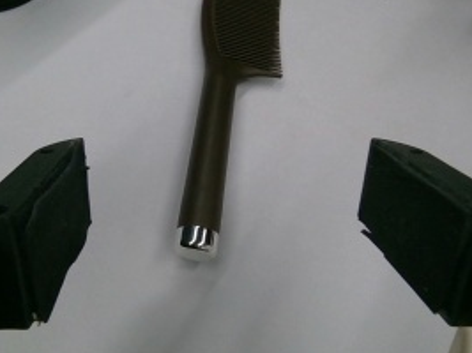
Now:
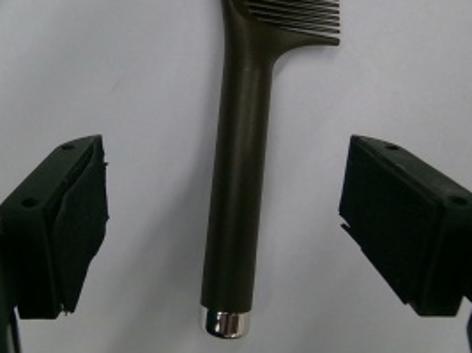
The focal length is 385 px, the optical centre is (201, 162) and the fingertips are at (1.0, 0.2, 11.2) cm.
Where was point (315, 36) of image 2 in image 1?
[264, 69]
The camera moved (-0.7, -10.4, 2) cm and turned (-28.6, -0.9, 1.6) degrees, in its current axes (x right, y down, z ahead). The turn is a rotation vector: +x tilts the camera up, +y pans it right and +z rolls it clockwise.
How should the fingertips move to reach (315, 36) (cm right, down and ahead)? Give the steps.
Match in image 1: (264, 69)
Lens distortion: small
Without the rotation = (264, 69) rotated by (28.6, 0.9, -1.6) degrees = (284, -190)
Shift in y = -190 - 36 = -226 px
Pixels from centre = -190 - 162 = -352 px
Depth = (focal length * move down - pixels from centre * move ahead) / shift = (385 * (-10.4) - (-352) * 2) / (-226) = (-4004 - (-704)) / (-226) = -3300 / (-226) = 14.6 cm
Right of the camera = (x - centre x) * depth / focal length = (315 - 201) * 14.6 / 385 = 4.3 cm
Down from the camera = (y - centre y) * depth / focal length = (36 - 162) * 14.6 / 385 = -4.8 cm
From the fingertips = (right, down, depth) - fingertips = (4.3, -4.8, 14.6) - (1.0, 0.2, 11.2) = (3.3, -5.0, 3.4) cm
Is that point where the fingertips would close? no
